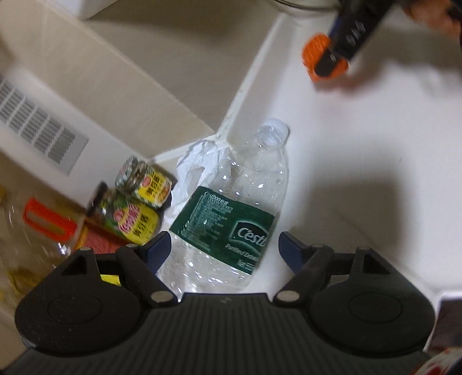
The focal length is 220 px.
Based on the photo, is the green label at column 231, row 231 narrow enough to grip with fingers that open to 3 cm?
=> nope
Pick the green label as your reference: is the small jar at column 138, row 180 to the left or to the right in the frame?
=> left
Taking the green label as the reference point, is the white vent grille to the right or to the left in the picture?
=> left
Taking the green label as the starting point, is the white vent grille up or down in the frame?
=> up
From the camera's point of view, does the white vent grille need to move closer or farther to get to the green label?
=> closer
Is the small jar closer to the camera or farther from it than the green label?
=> farther
